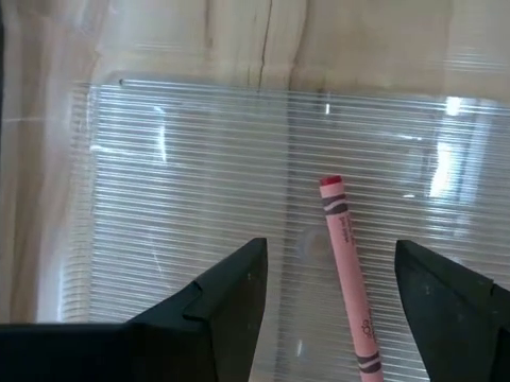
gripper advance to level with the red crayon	2 centimeters
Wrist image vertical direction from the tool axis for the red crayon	up
